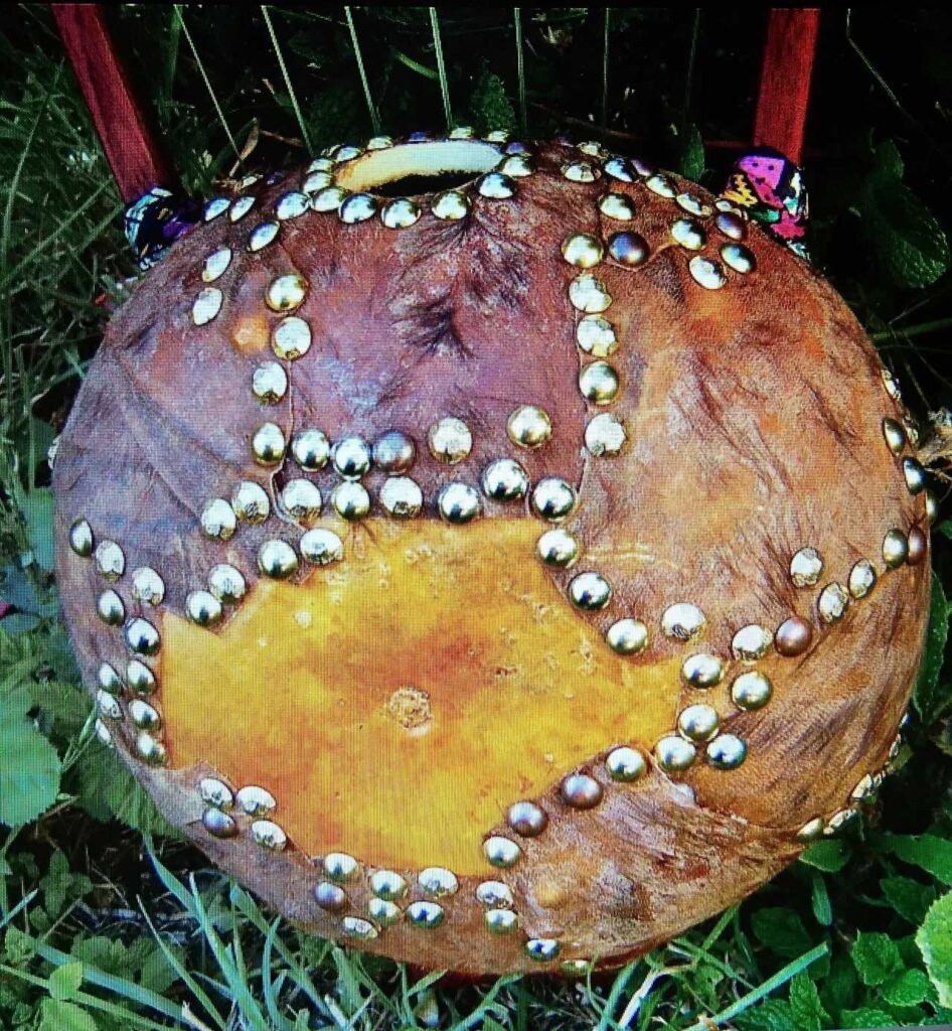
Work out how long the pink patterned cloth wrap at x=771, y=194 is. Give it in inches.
around 1.8 in
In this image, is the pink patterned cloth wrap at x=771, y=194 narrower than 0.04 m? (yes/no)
yes
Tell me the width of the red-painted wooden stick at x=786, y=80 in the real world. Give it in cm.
around 1.8 cm
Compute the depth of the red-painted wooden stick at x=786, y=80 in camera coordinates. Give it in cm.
around 65.3 cm
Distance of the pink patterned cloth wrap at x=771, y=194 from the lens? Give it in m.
around 0.664 m
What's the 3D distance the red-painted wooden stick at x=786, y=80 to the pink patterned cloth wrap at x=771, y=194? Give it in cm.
around 4.2 cm
